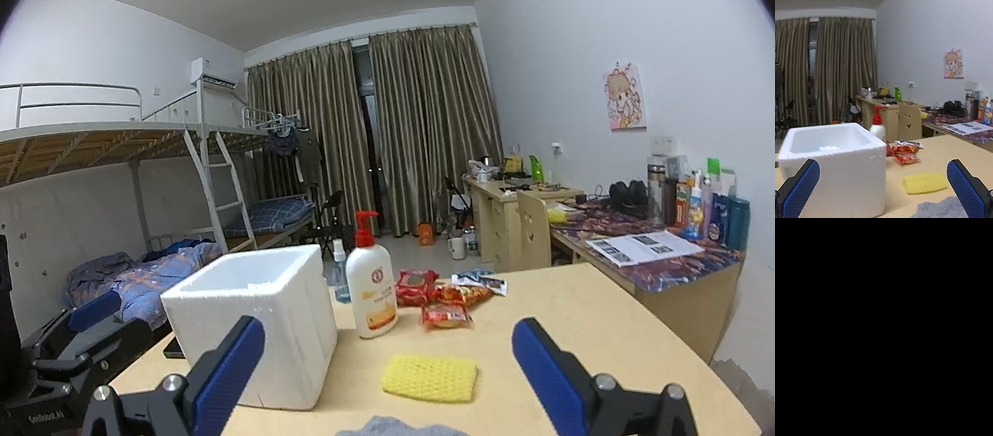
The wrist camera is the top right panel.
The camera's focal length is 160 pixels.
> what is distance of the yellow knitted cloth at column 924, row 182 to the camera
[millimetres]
353 millimetres
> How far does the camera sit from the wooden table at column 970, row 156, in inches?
20.8 inches
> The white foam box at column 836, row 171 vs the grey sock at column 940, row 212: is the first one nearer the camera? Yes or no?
yes
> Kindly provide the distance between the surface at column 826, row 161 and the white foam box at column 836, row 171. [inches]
1.0 inches
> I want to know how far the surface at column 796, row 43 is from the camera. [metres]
3.109 metres
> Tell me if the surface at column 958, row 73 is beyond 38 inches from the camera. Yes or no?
yes
